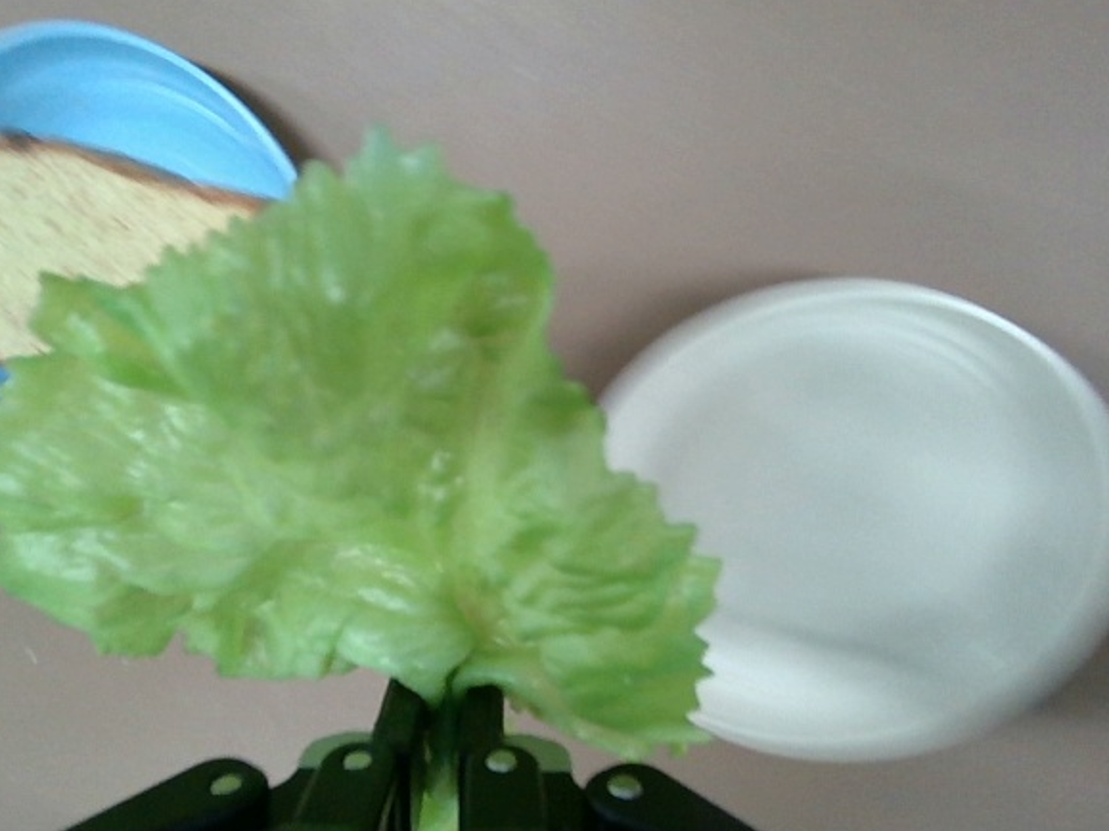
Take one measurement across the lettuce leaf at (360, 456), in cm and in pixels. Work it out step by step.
True size: about 9.1 cm
Edges: (317, 677), (421, 149)
Apparent size = sqrt((421 - 317)^2 + (677 - 149)^2) = 538 px
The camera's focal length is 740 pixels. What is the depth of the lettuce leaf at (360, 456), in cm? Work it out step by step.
Distance = focal length * true size / apparent size = 740 * 9.1 / 538 = 12.5 cm
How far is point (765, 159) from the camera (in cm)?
26.7
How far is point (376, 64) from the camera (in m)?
0.280
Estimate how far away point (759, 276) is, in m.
0.281
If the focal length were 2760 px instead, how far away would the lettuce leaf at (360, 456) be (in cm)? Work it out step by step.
Distance = focal length * true size / apparent size = 2760 * 9.1 / 538 = 46.7 cm
